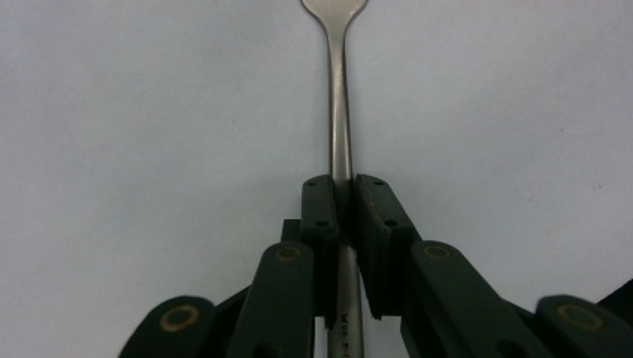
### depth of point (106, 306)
Approx. 11.4 centimetres

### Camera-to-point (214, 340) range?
Approx. 5.2 centimetres

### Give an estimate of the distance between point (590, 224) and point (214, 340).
Approx. 12.4 centimetres

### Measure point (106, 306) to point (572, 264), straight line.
Approx. 16.4 centimetres

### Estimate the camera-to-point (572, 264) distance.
Approx. 11.2 centimetres

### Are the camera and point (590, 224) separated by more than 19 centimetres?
Nope

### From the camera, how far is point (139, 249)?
Approx. 11.1 centimetres

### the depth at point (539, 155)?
Approx. 10.6 centimetres

